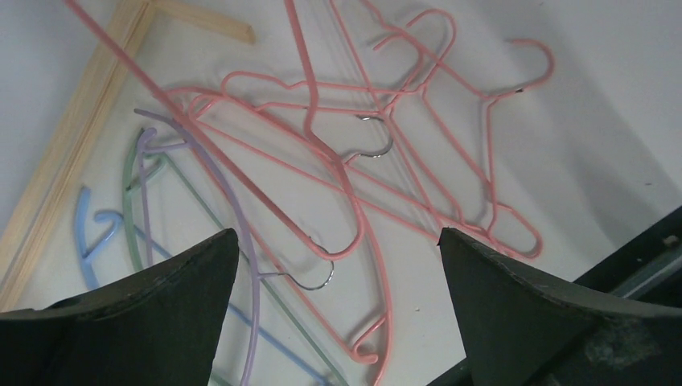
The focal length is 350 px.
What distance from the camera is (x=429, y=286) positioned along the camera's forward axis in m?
0.38

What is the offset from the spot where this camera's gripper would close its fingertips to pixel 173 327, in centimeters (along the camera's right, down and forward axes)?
(-4.4, 1.8, -5.7)

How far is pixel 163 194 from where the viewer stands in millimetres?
402

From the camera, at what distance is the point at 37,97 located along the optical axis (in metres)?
0.42

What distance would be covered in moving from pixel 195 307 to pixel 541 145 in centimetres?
41.0

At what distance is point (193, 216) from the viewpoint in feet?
1.30

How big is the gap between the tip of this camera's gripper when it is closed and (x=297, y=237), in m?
0.25

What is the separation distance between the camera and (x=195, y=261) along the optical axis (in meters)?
0.11

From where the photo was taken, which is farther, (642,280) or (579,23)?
(579,23)

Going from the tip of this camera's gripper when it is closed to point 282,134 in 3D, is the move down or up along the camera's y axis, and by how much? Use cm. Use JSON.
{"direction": "up", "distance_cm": 8.8}

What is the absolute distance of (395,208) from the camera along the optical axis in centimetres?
39.2

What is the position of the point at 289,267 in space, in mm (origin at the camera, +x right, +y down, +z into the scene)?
(-60, 82, 388)

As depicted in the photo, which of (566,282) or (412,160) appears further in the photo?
(412,160)

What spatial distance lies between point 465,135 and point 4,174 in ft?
1.80

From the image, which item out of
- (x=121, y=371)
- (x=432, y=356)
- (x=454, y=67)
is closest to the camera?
(x=121, y=371)

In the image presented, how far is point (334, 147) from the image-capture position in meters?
0.40

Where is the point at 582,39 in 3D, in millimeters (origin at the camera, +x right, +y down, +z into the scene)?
(289, -187, 412)

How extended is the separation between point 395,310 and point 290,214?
0.16 m

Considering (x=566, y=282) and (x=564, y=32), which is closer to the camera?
(x=566, y=282)

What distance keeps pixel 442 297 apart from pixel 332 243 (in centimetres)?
13.5

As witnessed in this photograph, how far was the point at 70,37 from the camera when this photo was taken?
1.409ft

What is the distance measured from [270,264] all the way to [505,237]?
265mm

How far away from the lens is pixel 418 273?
383 millimetres

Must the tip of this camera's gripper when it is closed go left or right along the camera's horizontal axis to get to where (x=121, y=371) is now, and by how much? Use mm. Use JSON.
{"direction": "left", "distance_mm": 44}

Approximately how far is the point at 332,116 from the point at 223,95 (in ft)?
0.44

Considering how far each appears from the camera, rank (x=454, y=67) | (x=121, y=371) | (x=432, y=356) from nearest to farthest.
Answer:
1. (x=121, y=371)
2. (x=432, y=356)
3. (x=454, y=67)

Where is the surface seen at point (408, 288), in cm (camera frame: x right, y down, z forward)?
(7.2, 10.3, 38.1)
